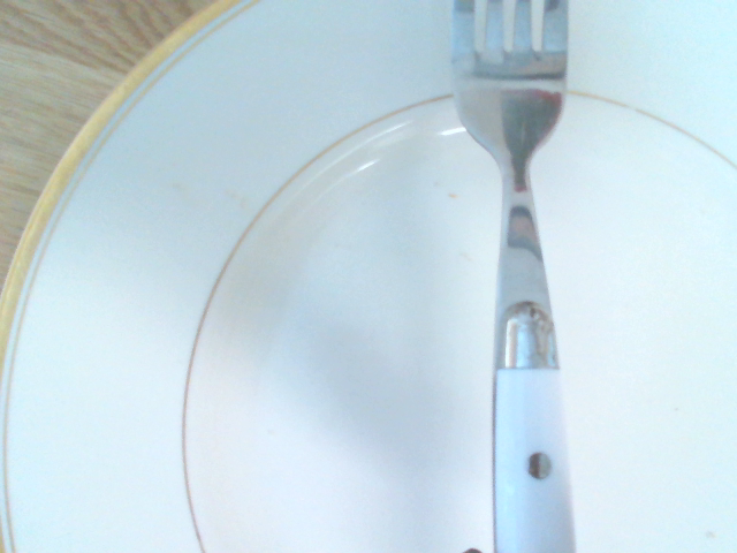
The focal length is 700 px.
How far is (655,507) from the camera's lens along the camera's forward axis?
0.606 ft

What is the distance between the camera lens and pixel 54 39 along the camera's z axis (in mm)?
194

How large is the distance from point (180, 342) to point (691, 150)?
0.475ft

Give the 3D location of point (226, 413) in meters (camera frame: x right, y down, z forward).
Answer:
(-0.038, 0.037, 0.183)

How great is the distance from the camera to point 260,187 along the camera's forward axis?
18.6 centimetres

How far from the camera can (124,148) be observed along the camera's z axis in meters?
0.177

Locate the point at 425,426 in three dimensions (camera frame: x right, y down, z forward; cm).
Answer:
(1.5, 4.2, 18.8)

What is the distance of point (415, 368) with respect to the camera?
189 mm

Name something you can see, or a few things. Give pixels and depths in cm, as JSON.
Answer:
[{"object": "plate", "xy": [138, 345], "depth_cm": 17.4}]

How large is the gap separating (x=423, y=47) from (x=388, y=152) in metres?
0.029

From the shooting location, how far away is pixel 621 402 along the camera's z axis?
0.616ft

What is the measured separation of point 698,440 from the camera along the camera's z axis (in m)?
0.187

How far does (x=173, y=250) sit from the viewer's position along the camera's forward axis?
0.179m

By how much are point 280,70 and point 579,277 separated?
0.317 feet

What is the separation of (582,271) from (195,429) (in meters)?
0.111
